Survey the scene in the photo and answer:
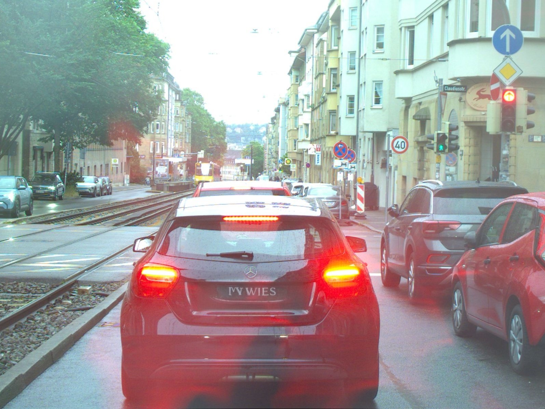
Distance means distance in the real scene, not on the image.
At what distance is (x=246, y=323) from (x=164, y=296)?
0.56m

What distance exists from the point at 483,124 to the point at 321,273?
2818 centimetres

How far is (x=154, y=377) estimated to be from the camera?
7.53 m

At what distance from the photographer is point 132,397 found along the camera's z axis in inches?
301

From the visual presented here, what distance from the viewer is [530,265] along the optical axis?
30.8ft

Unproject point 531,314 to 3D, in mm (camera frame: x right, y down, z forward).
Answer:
(2025, 852, 9113)

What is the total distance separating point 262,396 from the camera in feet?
25.7

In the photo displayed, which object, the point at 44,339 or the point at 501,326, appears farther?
the point at 44,339

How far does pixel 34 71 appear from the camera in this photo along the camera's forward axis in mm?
54684

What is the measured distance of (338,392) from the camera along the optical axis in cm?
765

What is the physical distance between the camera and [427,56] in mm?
47576

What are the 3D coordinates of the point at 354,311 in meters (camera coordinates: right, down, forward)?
(0.54, 0.69, 7.61)

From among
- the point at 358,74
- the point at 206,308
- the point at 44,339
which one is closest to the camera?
the point at 206,308

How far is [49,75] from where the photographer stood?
5616 cm

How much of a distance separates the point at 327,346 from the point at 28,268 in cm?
1175

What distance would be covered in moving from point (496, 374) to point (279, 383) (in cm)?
259

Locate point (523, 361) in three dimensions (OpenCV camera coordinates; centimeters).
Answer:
(201, 125, 935)

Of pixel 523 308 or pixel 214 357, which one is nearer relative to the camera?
pixel 214 357

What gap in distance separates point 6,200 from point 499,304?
35.1 metres

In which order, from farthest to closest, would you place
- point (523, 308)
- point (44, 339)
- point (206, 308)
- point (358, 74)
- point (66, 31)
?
point (358, 74), point (66, 31), point (44, 339), point (523, 308), point (206, 308)

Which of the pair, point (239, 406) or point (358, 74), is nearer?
point (239, 406)

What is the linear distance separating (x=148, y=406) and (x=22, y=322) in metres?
5.45

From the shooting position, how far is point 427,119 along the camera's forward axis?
1835 inches
